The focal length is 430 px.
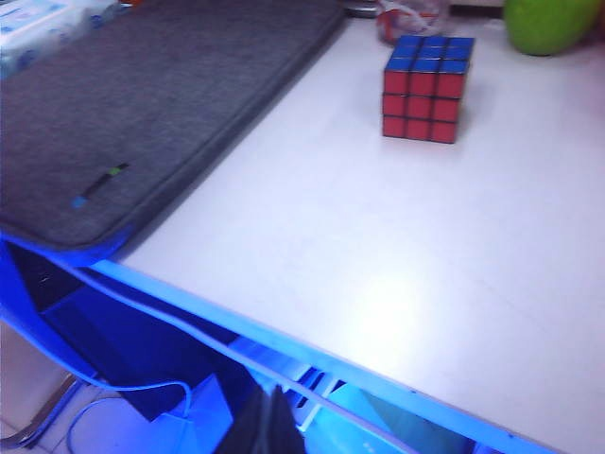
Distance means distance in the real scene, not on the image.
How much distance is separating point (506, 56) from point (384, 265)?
0.916 feet

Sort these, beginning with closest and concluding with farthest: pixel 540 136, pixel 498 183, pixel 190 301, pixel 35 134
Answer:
pixel 190 301 < pixel 498 183 < pixel 540 136 < pixel 35 134

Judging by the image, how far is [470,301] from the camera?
236mm

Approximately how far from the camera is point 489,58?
1.359ft

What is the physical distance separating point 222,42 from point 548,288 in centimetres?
38.7

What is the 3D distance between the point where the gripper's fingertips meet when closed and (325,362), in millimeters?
139

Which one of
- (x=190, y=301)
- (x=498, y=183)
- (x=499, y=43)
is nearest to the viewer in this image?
(x=190, y=301)

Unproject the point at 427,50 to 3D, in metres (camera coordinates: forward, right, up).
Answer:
(0.319, 0.088, 0.129)

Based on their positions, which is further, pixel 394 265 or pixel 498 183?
pixel 498 183

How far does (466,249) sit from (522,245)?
1.27 inches

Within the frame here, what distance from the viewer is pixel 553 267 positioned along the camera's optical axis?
245 millimetres

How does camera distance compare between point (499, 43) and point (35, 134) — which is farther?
point (499, 43)

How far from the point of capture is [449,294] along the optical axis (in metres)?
0.240

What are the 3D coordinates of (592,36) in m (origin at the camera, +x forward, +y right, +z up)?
(0.419, 0.278, 0.185)

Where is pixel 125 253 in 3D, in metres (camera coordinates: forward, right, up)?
(0.291, -0.123, -0.019)

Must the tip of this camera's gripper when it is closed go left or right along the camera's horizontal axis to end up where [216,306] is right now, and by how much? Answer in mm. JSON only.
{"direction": "left", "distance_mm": 46}

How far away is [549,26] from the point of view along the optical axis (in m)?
0.373

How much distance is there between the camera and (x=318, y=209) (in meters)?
0.299

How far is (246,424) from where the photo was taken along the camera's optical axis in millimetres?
83

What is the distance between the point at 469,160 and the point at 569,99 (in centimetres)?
11.6

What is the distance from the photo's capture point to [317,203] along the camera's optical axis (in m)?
0.303

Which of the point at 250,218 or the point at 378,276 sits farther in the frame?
the point at 250,218

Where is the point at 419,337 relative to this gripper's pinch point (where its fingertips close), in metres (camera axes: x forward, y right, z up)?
(0.129, 0.067, -0.021)

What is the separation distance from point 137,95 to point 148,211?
0.504 feet

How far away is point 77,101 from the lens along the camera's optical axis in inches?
15.63

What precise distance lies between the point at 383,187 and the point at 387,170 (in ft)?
0.063

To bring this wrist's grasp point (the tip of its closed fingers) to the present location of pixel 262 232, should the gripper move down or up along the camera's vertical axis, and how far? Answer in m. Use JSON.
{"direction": "up", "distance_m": 0.033}
